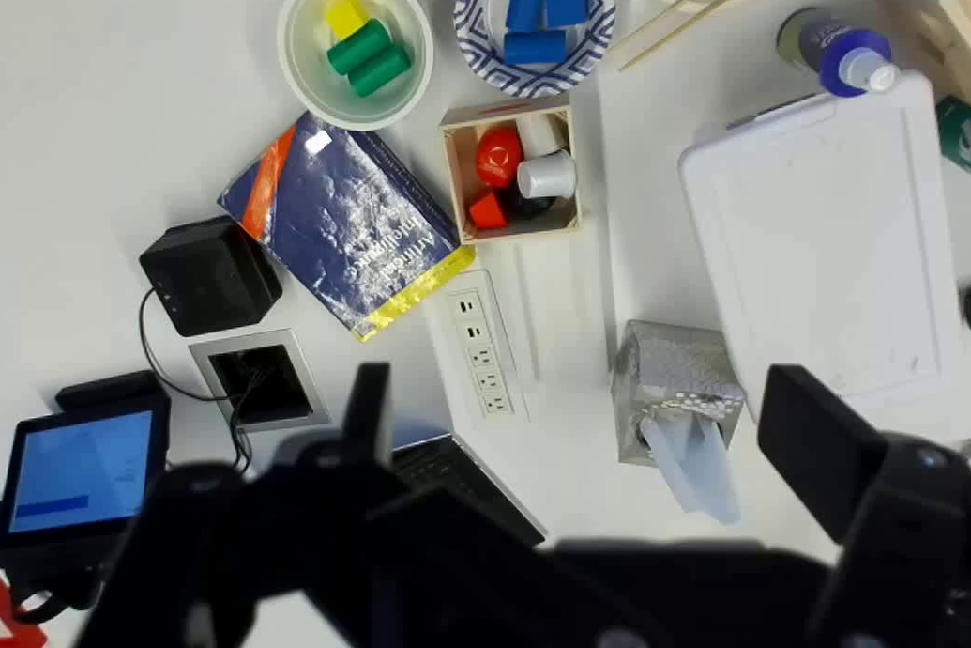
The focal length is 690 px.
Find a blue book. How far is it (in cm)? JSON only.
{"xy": [330, 203], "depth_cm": 78.0}
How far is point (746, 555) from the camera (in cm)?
9.5
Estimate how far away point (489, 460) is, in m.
1.005
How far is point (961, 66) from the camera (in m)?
0.583
